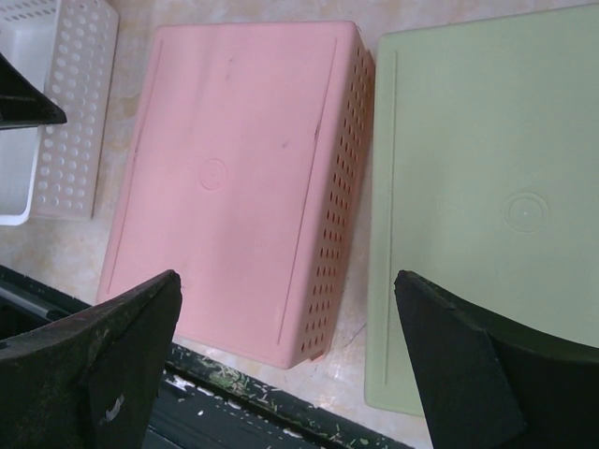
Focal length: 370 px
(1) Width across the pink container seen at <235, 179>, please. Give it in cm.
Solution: 21.2 cm
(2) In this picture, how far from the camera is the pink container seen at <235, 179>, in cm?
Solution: 29.0 cm
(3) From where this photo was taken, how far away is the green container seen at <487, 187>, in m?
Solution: 0.233 m
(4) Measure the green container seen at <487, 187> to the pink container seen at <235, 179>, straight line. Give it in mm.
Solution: 180 mm
